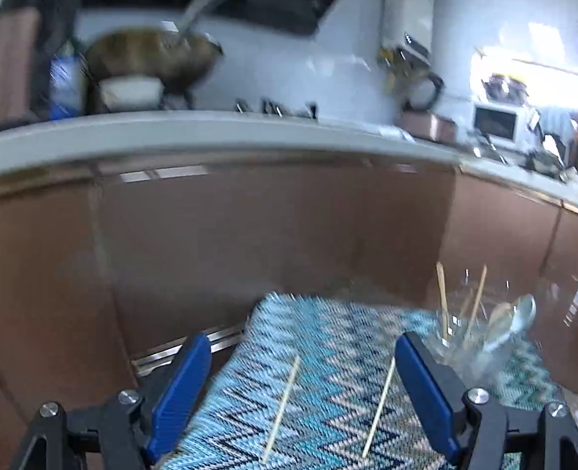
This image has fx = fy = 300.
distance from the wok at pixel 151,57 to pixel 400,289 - 1022 mm
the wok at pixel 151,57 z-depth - 445 mm
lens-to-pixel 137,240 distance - 391 mm
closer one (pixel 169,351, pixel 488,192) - Pixel 169,351
